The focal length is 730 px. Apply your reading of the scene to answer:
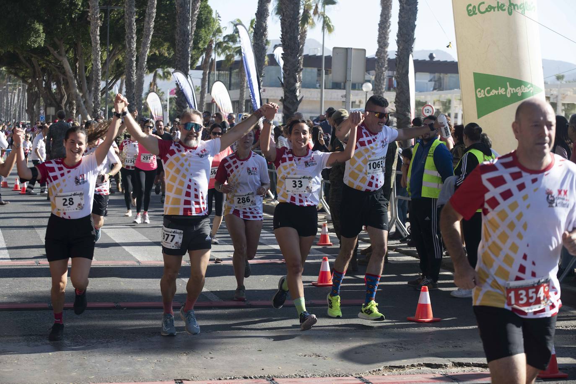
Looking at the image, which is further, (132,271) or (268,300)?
(132,271)

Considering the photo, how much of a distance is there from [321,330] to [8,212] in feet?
37.9

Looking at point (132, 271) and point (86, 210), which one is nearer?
point (86, 210)

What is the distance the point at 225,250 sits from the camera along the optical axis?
38.3 ft

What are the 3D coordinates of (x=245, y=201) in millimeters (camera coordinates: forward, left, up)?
(7973, 459, -103)

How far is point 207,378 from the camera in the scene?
17.1 ft

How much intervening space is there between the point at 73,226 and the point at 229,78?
7083 cm

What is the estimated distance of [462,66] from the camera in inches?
366

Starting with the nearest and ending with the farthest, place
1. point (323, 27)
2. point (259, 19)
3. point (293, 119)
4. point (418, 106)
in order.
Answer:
point (293, 119)
point (259, 19)
point (418, 106)
point (323, 27)

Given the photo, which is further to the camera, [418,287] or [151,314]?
[418,287]

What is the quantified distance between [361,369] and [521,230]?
89.0 inches

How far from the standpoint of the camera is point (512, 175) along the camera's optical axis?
12.3ft

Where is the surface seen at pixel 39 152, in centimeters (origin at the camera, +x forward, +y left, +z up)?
(2148, 730, 116)

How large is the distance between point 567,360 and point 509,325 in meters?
2.65

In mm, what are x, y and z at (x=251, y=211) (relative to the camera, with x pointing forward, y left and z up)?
(8031, 398, -209)

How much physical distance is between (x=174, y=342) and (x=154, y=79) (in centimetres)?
7065

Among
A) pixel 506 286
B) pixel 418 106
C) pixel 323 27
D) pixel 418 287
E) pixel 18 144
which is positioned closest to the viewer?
pixel 506 286

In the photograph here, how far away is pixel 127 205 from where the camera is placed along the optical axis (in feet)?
51.9

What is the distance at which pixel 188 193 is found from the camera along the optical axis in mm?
6273

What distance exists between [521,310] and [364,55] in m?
10.6

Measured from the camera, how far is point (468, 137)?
845 centimetres

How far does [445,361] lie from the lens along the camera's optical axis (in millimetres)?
5844

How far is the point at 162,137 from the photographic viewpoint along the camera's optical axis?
1806 centimetres
